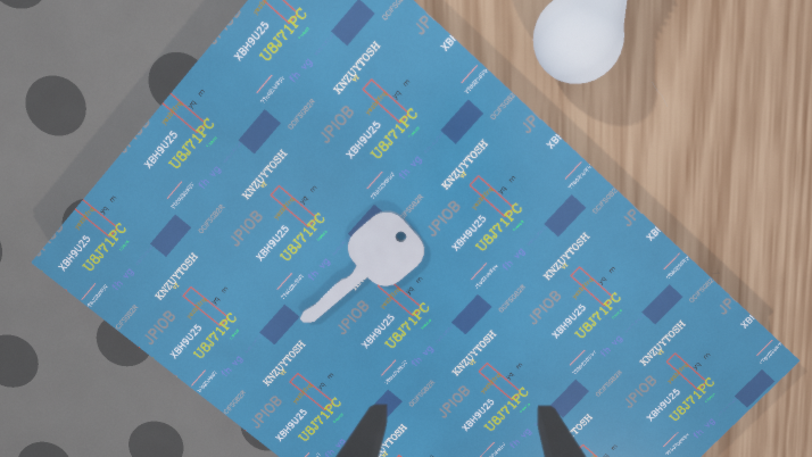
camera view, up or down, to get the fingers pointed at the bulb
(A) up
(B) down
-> A
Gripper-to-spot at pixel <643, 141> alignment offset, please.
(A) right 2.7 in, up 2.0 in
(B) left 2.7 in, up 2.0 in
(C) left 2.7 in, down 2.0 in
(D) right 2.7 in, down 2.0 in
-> A
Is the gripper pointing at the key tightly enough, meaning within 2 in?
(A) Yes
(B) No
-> A
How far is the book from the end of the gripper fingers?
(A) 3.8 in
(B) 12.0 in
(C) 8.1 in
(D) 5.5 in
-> A
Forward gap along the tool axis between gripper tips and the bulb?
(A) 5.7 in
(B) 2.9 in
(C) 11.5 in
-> B
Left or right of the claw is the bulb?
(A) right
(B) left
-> A
